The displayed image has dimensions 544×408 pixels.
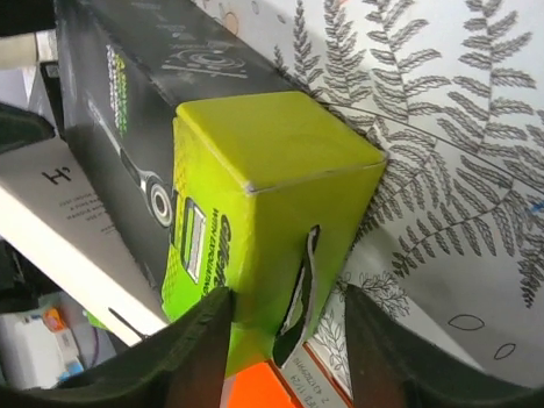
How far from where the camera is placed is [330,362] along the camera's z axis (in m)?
0.197

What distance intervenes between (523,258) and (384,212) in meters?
0.049

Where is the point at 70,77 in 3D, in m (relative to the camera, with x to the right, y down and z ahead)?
(-0.103, -0.064, 0.241)

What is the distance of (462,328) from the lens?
5.33 inches

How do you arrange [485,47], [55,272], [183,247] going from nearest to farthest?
[485,47] → [183,247] → [55,272]

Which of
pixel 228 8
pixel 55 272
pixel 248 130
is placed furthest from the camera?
pixel 55 272

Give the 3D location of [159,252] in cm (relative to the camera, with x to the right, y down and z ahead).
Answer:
(-4.7, 2.1, 19.2)

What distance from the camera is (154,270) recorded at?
20.2 centimetres

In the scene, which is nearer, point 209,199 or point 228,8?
point 209,199

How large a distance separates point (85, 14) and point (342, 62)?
0.374ft

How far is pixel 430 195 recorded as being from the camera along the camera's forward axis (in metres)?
0.136

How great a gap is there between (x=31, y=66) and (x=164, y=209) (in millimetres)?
547

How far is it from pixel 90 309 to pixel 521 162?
0.660ft

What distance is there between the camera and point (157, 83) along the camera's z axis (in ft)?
0.512

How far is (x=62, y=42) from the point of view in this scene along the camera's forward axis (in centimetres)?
23.7

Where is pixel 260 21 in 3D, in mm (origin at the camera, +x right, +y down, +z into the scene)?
(-4, -73, 190)

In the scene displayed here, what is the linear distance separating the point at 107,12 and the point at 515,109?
16.2 cm

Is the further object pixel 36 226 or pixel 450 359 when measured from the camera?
pixel 36 226

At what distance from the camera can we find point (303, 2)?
0.546ft

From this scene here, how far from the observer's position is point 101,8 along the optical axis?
19.5 centimetres

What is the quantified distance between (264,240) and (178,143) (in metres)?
0.045

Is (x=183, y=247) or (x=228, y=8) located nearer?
(x=183, y=247)

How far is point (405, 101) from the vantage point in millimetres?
138
